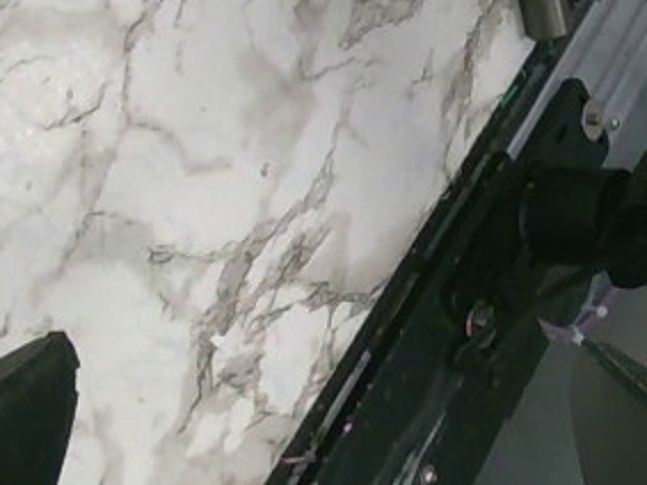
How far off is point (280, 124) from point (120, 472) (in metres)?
0.175

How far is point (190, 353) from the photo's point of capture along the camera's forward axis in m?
0.406

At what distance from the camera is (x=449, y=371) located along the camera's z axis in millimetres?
540

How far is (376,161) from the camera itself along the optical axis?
0.483 metres

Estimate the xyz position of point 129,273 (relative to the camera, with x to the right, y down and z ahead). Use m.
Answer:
(-0.082, 0.013, 0.381)

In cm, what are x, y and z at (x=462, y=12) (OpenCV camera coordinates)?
(8.3, -13.6, 52.7)

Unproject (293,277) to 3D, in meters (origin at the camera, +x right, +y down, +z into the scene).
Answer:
(-0.014, 0.018, 0.446)

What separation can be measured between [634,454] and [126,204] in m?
0.295

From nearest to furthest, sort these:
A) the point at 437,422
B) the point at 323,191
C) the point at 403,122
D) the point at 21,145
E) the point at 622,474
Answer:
1. the point at 622,474
2. the point at 21,145
3. the point at 323,191
4. the point at 403,122
5. the point at 437,422

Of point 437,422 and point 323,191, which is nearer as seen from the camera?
point 323,191

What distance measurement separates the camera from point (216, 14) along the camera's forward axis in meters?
0.403

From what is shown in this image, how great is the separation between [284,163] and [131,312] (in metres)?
0.107

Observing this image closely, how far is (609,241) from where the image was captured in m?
0.509

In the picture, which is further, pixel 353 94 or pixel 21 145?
pixel 353 94

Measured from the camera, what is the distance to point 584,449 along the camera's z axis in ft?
0.454

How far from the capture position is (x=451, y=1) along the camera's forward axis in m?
0.520

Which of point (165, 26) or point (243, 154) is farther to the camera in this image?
point (243, 154)

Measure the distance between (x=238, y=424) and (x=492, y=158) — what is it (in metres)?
0.239

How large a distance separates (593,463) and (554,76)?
50.2cm

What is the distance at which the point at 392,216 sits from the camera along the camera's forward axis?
49.5cm

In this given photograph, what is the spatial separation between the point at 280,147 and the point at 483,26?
182 millimetres

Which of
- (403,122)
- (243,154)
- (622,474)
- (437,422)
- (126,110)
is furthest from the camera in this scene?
(437,422)

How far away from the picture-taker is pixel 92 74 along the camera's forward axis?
1.192 ft
